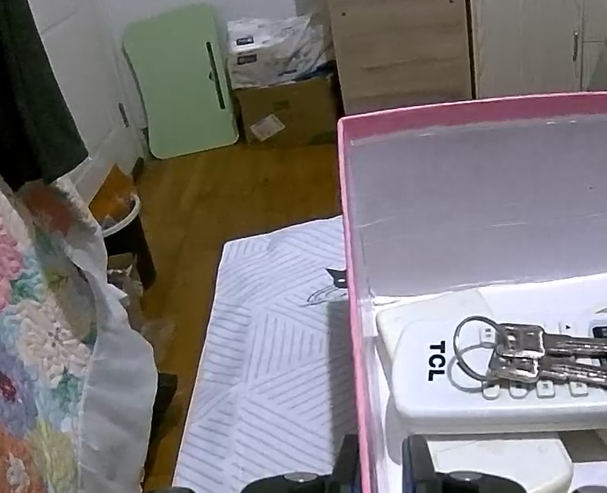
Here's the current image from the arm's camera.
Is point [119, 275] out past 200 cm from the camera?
No.
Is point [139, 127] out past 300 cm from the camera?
No.
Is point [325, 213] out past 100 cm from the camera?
Yes.
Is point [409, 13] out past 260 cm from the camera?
No.
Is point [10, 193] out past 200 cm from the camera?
No.
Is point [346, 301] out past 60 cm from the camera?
No.
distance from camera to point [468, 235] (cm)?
About 29 cm.
